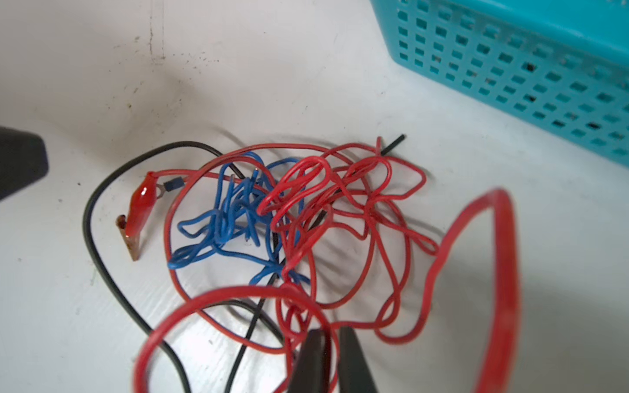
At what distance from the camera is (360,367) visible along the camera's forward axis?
0.079 m

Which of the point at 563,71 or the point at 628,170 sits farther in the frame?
the point at 628,170

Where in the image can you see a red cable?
[507,268]

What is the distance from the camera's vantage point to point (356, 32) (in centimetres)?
22.1

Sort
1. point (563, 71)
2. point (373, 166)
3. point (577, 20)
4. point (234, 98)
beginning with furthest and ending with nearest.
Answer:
point (234, 98), point (373, 166), point (563, 71), point (577, 20)

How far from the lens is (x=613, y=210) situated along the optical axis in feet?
0.532

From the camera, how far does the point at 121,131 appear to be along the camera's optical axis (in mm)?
234

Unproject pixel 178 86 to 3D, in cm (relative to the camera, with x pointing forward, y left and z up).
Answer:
(23.6, 10.9, 8.3)

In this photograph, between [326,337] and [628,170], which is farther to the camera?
[628,170]

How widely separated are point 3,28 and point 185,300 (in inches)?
12.63

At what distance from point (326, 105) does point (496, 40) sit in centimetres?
11.2

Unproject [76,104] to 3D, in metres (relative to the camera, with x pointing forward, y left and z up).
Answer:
(0.248, 0.197, 0.072)

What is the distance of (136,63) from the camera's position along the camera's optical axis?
25.0 cm

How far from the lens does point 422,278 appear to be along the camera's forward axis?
171 millimetres

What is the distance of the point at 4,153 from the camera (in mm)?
107

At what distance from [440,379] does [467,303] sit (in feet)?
0.130

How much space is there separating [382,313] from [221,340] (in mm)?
97

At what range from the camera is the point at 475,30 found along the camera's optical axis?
123 mm
